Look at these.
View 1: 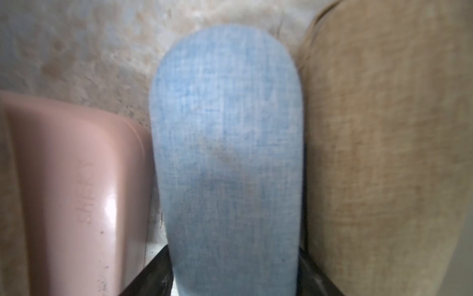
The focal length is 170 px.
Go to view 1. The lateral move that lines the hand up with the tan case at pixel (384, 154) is 57 mm right.
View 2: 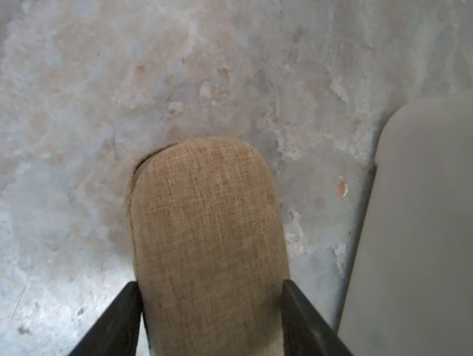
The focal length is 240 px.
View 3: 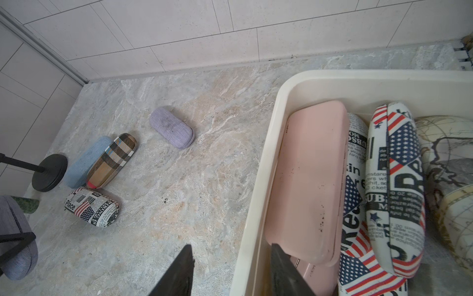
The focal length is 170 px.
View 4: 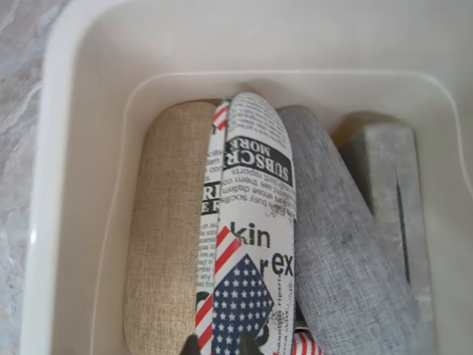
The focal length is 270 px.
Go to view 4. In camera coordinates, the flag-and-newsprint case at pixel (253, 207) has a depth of 126 mm.
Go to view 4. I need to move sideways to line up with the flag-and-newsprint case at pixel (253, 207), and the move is 16 mm right.
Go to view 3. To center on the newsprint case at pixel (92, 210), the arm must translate left.
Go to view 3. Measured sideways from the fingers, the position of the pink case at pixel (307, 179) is 80 mm right.
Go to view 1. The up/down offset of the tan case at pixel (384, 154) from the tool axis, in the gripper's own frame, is 62 mm up.
